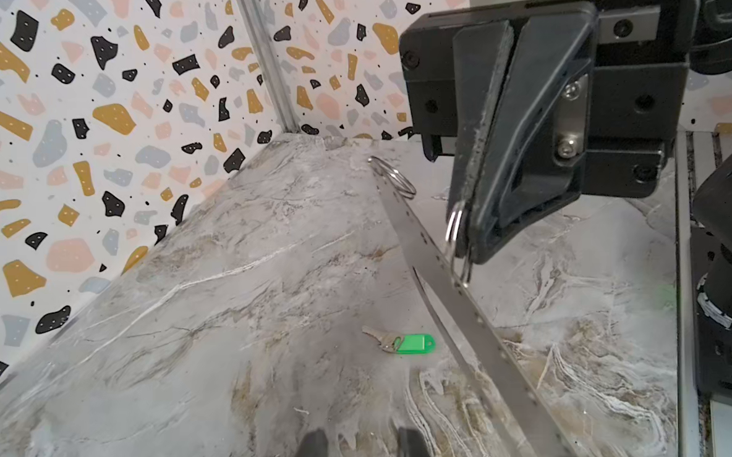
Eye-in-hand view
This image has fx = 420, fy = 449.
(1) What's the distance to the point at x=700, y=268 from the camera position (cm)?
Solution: The camera is 43.4 centimetres from the point at x=700, y=268.
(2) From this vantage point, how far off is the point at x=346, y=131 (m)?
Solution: The point at x=346, y=131 sits about 0.913 metres away.
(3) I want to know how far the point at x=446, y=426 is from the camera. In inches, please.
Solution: Looks like 14.9 inches.
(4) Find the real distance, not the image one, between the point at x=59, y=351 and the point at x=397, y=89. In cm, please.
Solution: I get 65.9 centimetres.
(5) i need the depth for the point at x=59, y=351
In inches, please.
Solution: 21.7 inches.
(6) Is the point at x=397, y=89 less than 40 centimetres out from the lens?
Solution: Nope
